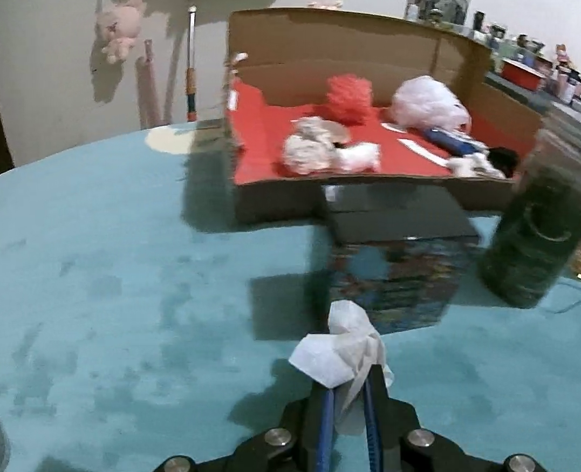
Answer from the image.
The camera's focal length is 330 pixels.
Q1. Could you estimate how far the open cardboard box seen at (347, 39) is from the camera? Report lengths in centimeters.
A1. 36.3 cm

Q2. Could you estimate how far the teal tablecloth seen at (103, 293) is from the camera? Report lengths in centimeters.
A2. 17.4 cm

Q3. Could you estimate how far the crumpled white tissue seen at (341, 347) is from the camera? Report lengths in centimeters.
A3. 10.5 cm

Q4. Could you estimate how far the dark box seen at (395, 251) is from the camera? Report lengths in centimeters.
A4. 11.9 cm

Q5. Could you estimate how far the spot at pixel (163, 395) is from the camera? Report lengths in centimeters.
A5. 12.9 cm

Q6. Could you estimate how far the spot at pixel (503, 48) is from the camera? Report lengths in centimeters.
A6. 103.1 cm

